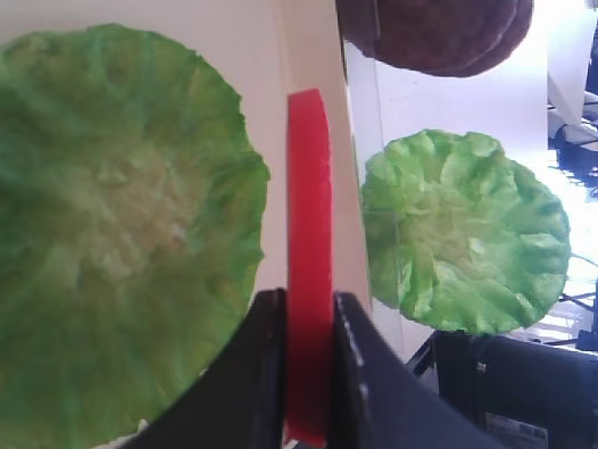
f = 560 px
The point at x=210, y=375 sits 3.3 inches from the camera.
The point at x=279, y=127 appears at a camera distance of 9.8 inches.
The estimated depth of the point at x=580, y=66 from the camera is 42.0 inches.
